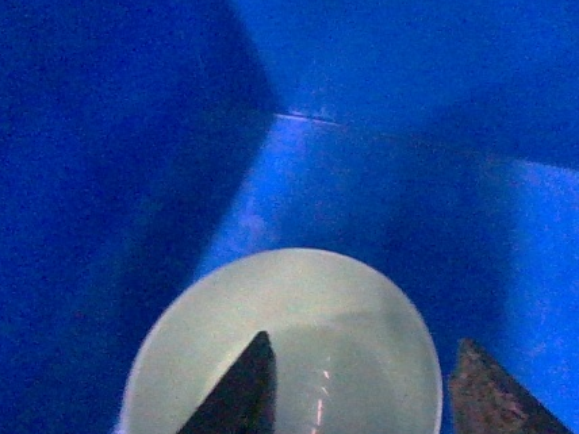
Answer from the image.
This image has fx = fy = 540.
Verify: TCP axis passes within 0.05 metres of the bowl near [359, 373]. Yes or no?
no
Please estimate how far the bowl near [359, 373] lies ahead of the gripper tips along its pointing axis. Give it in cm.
10.1 centimetres
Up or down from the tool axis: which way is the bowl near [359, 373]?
down
